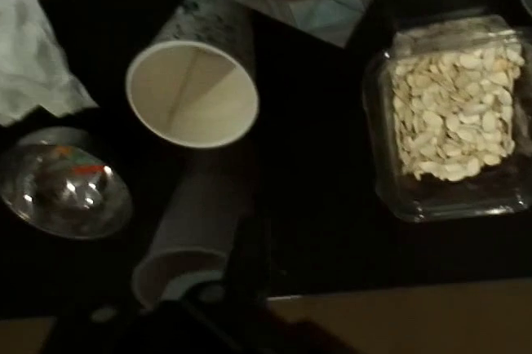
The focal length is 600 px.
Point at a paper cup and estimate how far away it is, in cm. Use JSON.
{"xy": [192, 93], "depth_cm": 46.9}
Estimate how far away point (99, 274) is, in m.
0.730
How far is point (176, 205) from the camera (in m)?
0.481
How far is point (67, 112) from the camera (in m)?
0.552
